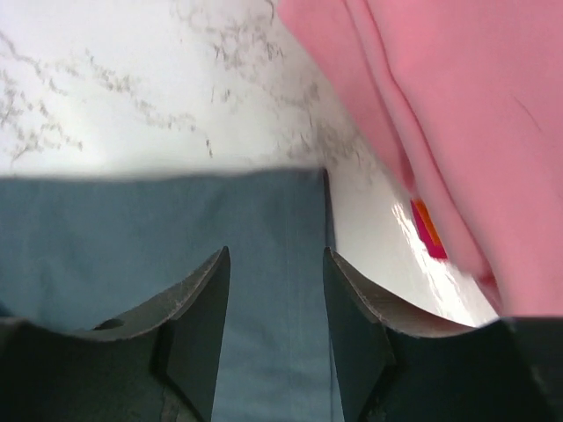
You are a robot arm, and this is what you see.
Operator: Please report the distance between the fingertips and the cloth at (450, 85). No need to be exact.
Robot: 9cm.
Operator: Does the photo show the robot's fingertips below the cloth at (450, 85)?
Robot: Yes.
